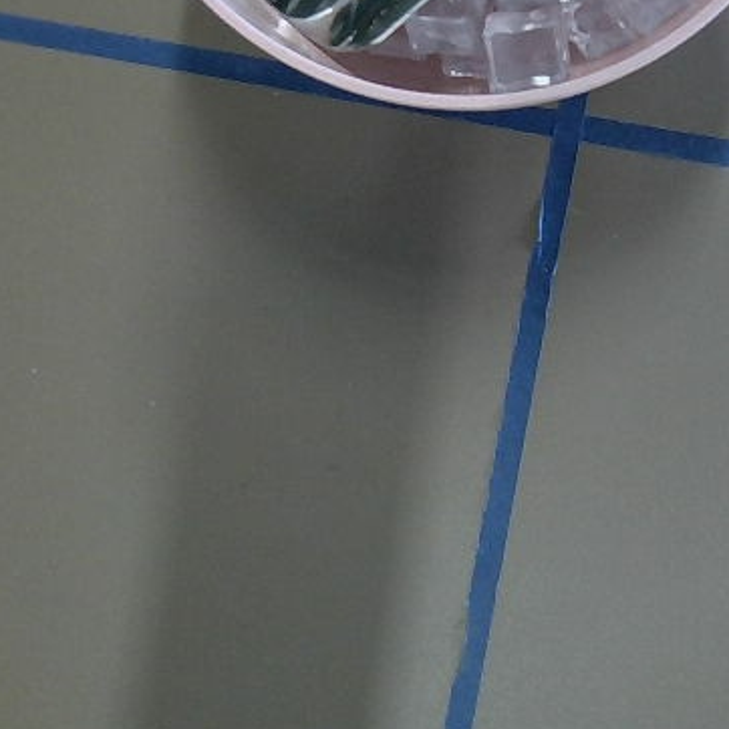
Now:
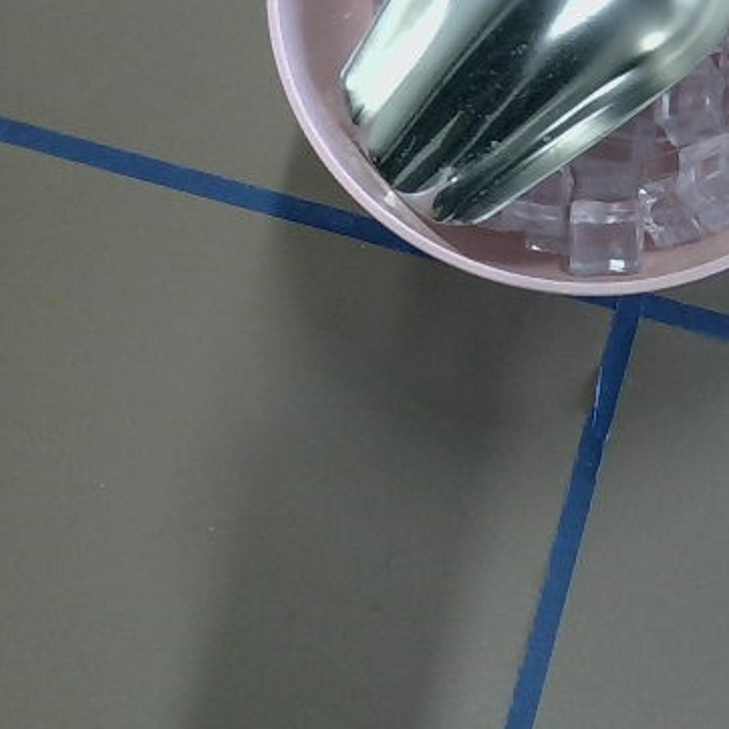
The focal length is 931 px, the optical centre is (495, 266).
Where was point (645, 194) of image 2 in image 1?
[567, 0]
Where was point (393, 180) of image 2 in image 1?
[285, 7]
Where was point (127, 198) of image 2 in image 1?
[17, 66]
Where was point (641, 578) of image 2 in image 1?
[600, 412]
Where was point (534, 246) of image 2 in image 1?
[454, 71]
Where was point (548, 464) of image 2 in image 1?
[495, 304]
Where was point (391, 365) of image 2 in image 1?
[320, 218]
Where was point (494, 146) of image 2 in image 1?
out of view
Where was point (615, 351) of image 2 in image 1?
[555, 180]
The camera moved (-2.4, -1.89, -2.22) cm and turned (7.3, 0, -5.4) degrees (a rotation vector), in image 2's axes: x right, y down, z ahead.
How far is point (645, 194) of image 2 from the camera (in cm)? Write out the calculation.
Match in image 1: (567, 0)
Lens distortion: small
Corrected for the turn = (567, 0) rotated by (-7.3, 0, 5.4) degrees = (584, 132)
Disparity in y = 132 − 194 = -62 px
Pixels from centre = 132 − 266 = -134 px
Depth = (focal length × move down − pixels from centre × move ahead) / disparity = (931 × (-1.89) − (-134) × (-2.22)) / (-62) = (-1759.59 − 297.48) / (-62) = -2057.07 / (-62) = 33.2 cm
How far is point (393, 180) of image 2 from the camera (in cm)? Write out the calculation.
Match in image 1: (285, 7)
Lens distortion: small
Corrected for the turn = (285, 7) rotated by (-7.3, 0, 5.4) degrees = (310, 113)
Disparity in x = 310 − 393 = -83 px
Pixels from centre = 310 − 495 = -185 px
Depth = (focal length × move right − pixels from centre × move ahead) / disparity = (931 × (-2.4) − (-185) × (-2.22)) / (-83) = (-2234.4 − 410.7) / (-83) = -2645.1 / (-83) = 31.9 cm
